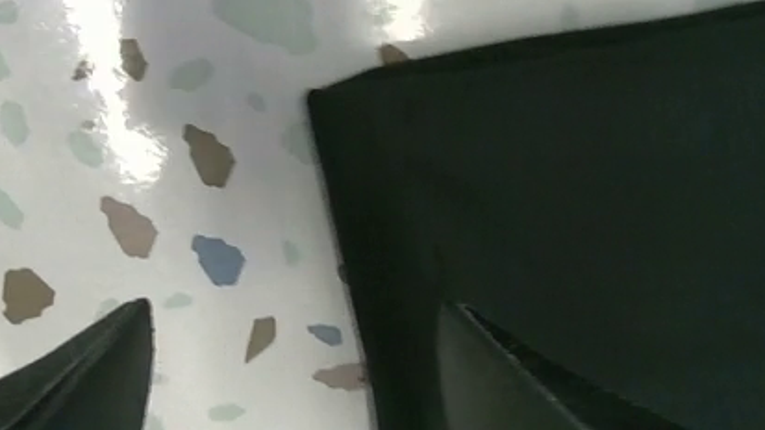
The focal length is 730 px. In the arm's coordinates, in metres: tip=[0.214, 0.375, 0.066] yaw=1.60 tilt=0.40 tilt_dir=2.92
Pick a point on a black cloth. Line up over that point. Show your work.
Black cloth: at (645, 197)
Going straight down, the gripper lands at: (274, 197)
Offset right in the image: about 0.099 m
Offset up in the image: about 0.001 m
Image right, in the arm's axes = (cos(yaw), sin(yaw)) = (cos(1.60), sin(1.60)) = (-0.029, 1.000)
Image up, in the arm's axes = (-sin(yaw), cos(yaw)) = (-1.000, -0.029)
Move = offset right * image right + offset up * image up = 0.099 * (-0.029, 1.000) + 0.001 * (-1.000, -0.029) = (-0.004, 0.099) m
Target = tip + move = (0.214, 0.375) + (-0.004, 0.099) = (0.210, 0.474) m
Length of the move = sqrt((-0.004)^2 + 0.099^2) = 0.099 m
Lined up before moving (within 0.02 m)? 0.099 >= 0.02, so no
